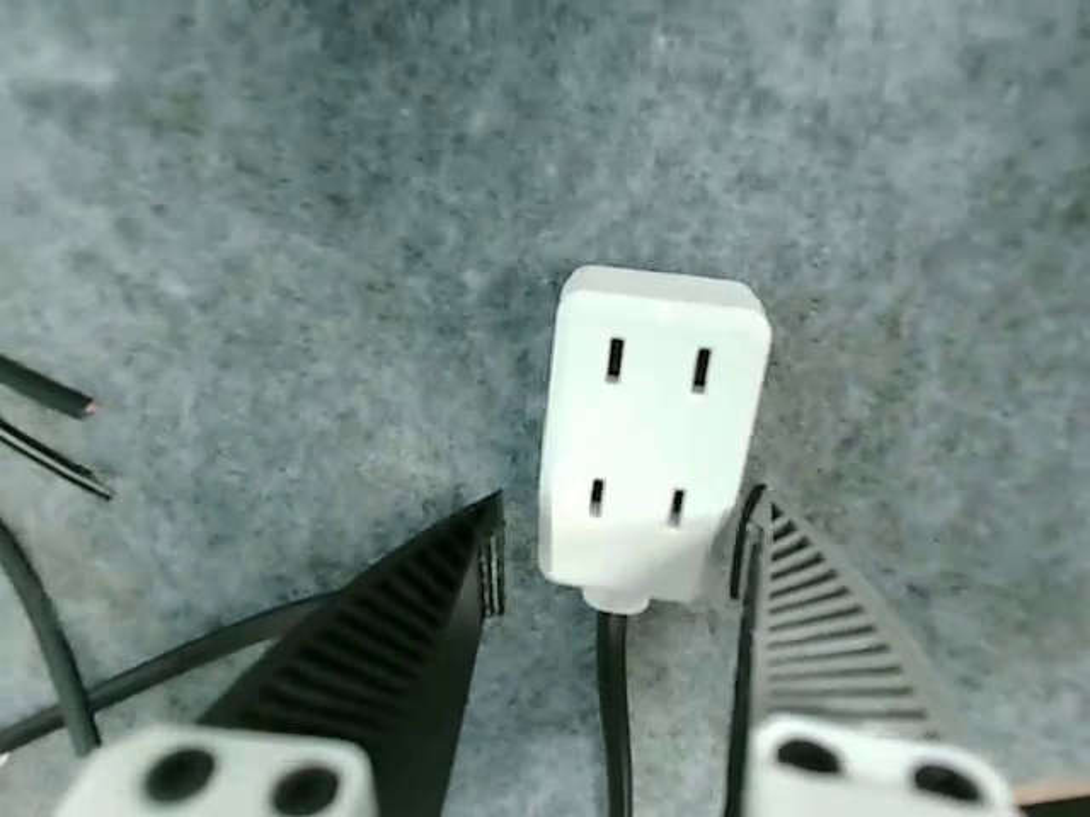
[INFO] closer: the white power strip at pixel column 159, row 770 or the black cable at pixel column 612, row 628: white power strip
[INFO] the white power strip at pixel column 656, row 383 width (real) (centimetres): 3
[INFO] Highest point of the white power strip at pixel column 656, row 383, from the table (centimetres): 2
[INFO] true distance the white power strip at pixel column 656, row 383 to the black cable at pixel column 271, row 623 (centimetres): 10
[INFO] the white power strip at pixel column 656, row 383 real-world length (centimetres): 5
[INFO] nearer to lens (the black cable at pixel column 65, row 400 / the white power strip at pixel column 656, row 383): white power strip
